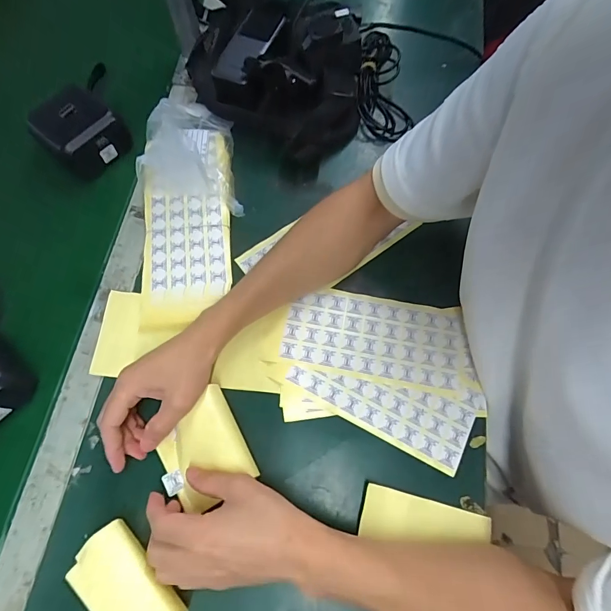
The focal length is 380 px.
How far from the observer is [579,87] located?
21.7 centimetres

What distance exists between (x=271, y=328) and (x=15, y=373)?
0.26 metres

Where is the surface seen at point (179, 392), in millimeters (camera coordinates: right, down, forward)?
(-111, 77, 333)

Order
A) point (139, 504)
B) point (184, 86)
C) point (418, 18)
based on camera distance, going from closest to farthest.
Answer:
point (139, 504) → point (184, 86) → point (418, 18)

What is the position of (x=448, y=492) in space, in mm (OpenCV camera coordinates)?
(135, 177, 358)

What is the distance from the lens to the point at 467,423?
0.38 meters

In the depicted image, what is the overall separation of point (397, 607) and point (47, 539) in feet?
1.02

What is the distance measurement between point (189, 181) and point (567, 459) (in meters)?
0.46

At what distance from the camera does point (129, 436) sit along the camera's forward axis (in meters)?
0.35

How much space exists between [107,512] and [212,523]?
14.4 cm

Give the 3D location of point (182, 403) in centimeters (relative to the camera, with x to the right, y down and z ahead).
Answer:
(-10.8, 8.6, 33.2)

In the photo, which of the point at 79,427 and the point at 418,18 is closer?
the point at 79,427

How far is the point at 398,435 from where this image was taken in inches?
14.76

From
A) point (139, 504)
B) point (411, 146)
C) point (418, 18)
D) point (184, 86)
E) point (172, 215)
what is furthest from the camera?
point (418, 18)

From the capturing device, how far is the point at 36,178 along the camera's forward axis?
823 millimetres

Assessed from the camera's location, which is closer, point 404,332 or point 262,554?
point 262,554

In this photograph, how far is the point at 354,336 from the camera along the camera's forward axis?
0.41m

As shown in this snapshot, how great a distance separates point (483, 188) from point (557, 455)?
0.23 metres

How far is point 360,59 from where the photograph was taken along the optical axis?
0.51m

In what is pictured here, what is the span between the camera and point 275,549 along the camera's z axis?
281 mm

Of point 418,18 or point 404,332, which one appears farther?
point 418,18

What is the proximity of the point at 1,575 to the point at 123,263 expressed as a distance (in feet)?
1.03

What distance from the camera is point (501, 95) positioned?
0.830ft
